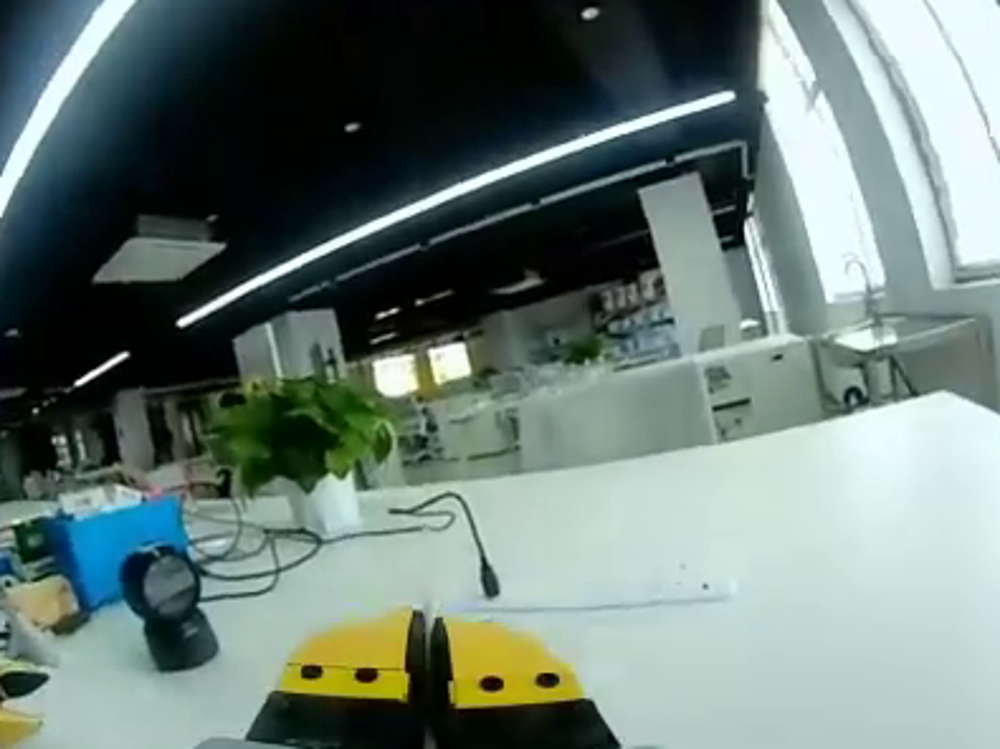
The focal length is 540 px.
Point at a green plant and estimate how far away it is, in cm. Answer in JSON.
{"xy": [302, 428], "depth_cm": 94.7}
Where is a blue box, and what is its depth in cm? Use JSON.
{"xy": [94, 542], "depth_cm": 66.1}
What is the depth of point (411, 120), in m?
3.261
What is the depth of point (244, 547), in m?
0.958
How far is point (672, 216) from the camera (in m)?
4.891
